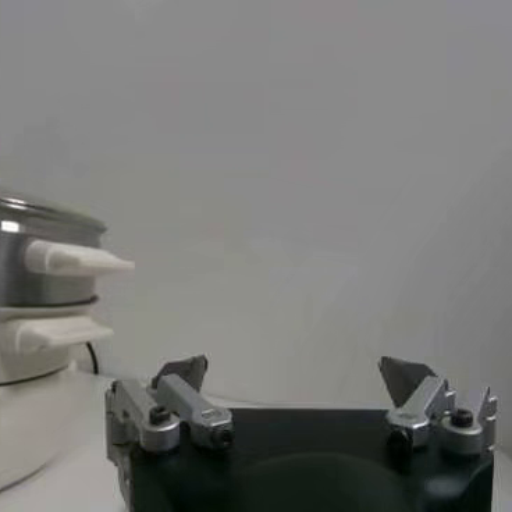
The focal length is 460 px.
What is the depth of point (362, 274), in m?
0.688
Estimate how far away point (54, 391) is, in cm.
39.7
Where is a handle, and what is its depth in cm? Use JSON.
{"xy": [38, 334], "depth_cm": 33.5}
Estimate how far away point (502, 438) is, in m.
0.668
